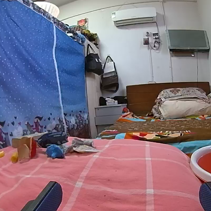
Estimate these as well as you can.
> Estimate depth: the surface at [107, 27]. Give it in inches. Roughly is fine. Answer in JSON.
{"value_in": 116}
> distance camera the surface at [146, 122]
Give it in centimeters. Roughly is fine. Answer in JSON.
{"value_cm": 181}
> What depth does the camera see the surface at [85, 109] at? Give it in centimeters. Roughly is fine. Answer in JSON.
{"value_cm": 203}
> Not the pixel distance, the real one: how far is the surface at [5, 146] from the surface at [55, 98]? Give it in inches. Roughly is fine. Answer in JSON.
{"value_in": 26}
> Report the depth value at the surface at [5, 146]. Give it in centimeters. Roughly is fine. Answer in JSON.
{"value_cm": 85}
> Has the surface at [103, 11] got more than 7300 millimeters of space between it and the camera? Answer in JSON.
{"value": false}
